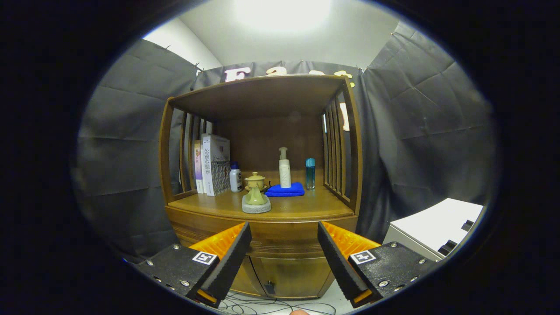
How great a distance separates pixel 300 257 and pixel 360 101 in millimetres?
1493

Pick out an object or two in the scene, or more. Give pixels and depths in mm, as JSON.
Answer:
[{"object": "counter", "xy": [306, 205], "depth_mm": 369}, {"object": "wooden cabinet", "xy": [280, 258], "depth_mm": 285}]

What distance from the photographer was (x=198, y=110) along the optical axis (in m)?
0.45

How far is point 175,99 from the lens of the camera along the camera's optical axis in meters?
0.32

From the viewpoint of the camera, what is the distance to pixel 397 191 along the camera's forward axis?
762mm

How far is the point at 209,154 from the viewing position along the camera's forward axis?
0.46 m

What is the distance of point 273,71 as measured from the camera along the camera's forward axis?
1287mm

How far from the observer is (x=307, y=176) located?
0.55 meters

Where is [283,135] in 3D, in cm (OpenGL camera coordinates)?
(-0.5, 14.7, -64.9)

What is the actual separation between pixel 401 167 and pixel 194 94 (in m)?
1.21

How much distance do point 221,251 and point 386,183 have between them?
1182mm

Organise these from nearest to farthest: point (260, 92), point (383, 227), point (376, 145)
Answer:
point (260, 92), point (383, 227), point (376, 145)

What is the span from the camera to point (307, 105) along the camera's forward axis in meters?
0.50

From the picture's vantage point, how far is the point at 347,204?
13.04 inches

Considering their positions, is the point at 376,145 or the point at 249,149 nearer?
the point at 249,149

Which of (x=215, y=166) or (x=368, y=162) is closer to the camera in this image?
(x=215, y=166)

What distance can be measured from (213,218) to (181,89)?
1403 millimetres

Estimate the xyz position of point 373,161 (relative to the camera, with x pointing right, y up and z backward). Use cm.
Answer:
(75.6, 2.0, -104.6)
